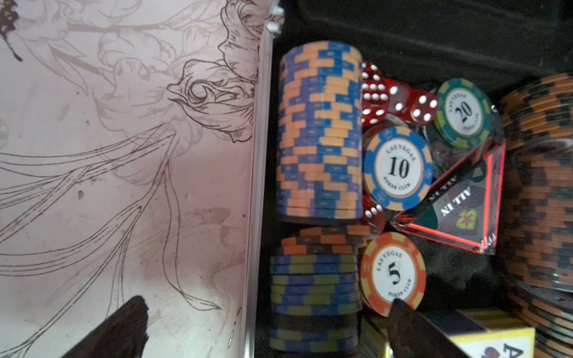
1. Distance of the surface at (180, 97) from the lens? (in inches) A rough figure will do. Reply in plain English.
Measured from the camera, the surface at (180, 97) is 5in away.
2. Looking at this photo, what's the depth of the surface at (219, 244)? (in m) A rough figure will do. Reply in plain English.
Measured from the camera, the surface at (219, 244) is 0.13m away.
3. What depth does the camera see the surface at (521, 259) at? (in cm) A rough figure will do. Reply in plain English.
Along the camera's viewing axis, the surface at (521, 259) is 15cm out.
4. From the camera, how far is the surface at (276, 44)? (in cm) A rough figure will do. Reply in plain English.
The depth of the surface at (276, 44) is 12cm.
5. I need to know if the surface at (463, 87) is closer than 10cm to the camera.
no
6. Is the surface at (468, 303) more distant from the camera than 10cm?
yes
